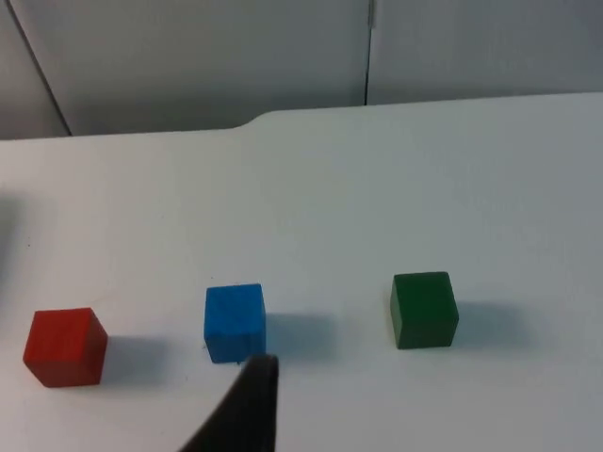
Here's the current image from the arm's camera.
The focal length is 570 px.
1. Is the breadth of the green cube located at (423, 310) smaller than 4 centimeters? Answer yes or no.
No
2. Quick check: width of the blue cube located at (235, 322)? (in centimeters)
Roughly 5.3 centimeters
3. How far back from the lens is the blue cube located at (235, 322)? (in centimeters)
Roughly 48.6 centimeters
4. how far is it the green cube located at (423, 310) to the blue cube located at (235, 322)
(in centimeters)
Roughly 16.0 centimeters
